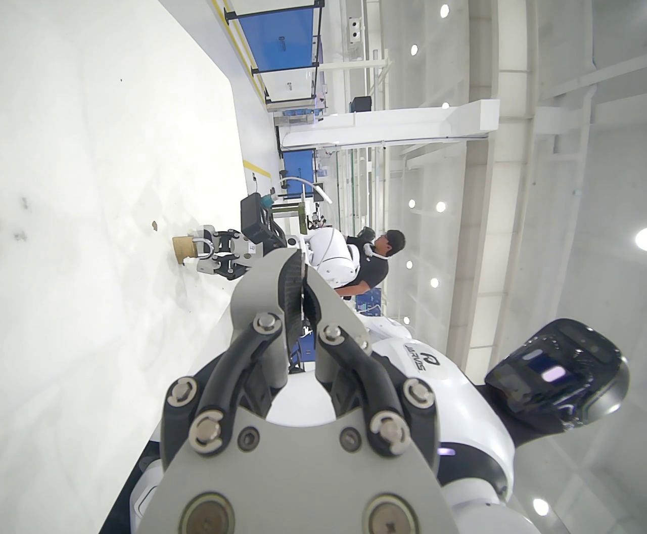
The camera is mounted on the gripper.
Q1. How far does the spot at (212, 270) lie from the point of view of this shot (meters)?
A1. approximately 0.382 m

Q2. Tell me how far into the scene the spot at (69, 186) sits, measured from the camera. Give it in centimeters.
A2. approximately 20.8 cm

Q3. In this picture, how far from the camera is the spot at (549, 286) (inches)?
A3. approximately 111.7 in

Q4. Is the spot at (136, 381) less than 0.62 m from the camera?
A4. yes

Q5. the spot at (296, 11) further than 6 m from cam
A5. no

